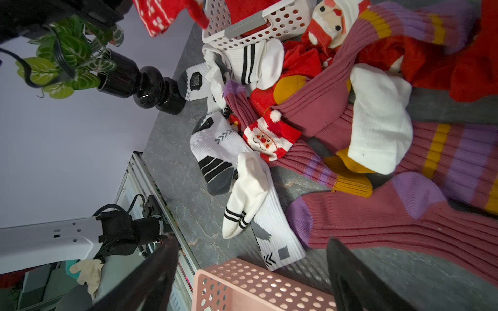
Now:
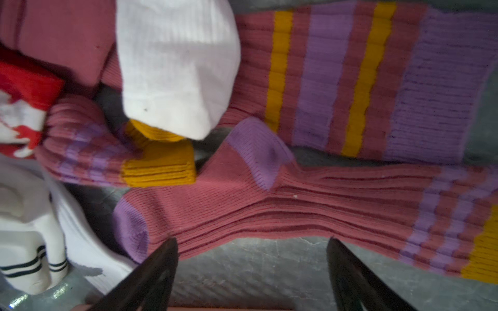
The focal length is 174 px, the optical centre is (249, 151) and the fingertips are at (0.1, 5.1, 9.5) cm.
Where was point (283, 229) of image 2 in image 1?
[426, 247]
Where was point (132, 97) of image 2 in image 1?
[356, 148]
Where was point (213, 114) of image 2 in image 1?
[395, 165]
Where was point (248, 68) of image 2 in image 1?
[413, 146]
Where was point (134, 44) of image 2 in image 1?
[362, 128]
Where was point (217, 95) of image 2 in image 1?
[398, 156]
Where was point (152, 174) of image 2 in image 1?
[351, 184]
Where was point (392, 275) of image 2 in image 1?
out of view
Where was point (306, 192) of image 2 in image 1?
[449, 229]
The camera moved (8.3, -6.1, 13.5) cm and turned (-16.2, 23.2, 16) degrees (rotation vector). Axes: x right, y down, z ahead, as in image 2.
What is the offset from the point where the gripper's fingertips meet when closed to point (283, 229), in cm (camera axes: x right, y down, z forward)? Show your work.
Match in image 1: (426, 247)
Lens distortion: small
Without the rotation = (426, 247) rotated by (16.2, -23.2, -16) degrees = (322, 147)
Parallax in y = 147 − 229 = -82 px
Pixels from centre = 147 − 151 = -4 px
Depth = (focal length × move down − pixels from centre × move ahead) ÷ parallax = (174 × (-6.1) − (-4) × 13.5) ÷ (-82) = (-1061.4 − (-54)) ÷ (-82) = -1007.4 ÷ (-82) = 12.3 cm
Right of the camera ≈ 2.4 cm
Down from the camera ≈ 5.2 cm
Offset = (right, down, depth) − fingertips = (2.4, 5.2, 12.3) − (0.1, 5.1, 9.5) = (2.3, 0.1, 2.8) cm
Would the fingertips close on that exact spot? no
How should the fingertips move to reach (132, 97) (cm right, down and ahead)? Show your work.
Match in image 1: (356, 148)
Lens distortion: small
Without the rotation = (356, 148) rotated by (16.2, -23.2, -16) degrees = (268, 83)
Parallax in x = 268 − 132 = 136 px
Pixels from centre = 268 − 249 = 19 px
Depth = (focal length × move right − pixels from centre × move ahead) ÷ parallax = (174 × 8.3 − 19 × 13.5) ÷ 136 = (1444.2 − 256.5) ÷ 136 = 1187.7 ÷ 136 = 8.7 cm
Right of the camera ≈ -5.9 cm
Down from the camera ≈ -2.5 cm
Offset = (right, down, depth) − fingertips = (-5.9, -2.5, 8.7) − (0.1, 5.1, 9.5) = (-6.0, -7.6, -0.8) cm
Would the fingertips close on that exact spot? no
